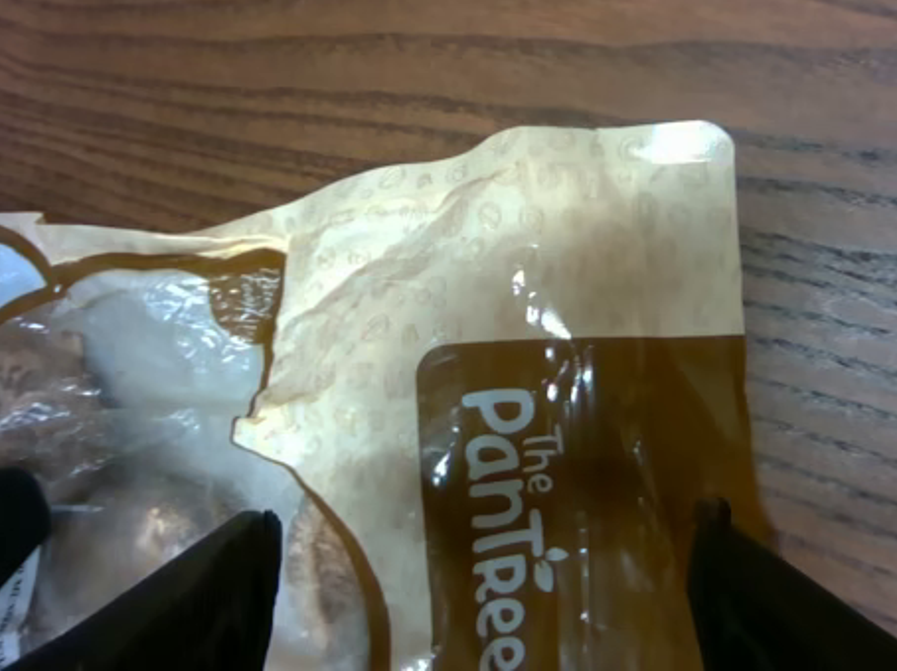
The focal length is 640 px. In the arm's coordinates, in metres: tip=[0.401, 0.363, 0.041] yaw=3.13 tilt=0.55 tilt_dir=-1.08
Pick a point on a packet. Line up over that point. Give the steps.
Packet: pixel (451, 334)
Spot straight below the gripper: (526, 507)
Offset right in the image ~ -0.014 m
Offset up in the image ~ 0.033 m
Image right, in the arm's axes = (cos(yaw), sin(yaw)) = (cos(3.13), sin(3.13)) = (-1.000, 0.012)
Image up, in the arm's axes = (-sin(yaw), cos(yaw)) = (-0.012, -1.000)
Move = offset right * image right + offset up * image up = -0.014 * (-1.000, 0.012) + 0.033 * (-0.012, -1.000) = (0.014, -0.033) m
New position = tip + move = (0.401, 0.363) + (0.014, -0.033) = (0.415, 0.330) m
Distance to move = sqrt(0.014**2 + (-0.033)**2) = 0.036 m
Already lined up (within 0.02 m)? 0.036 >= 0.02, so no
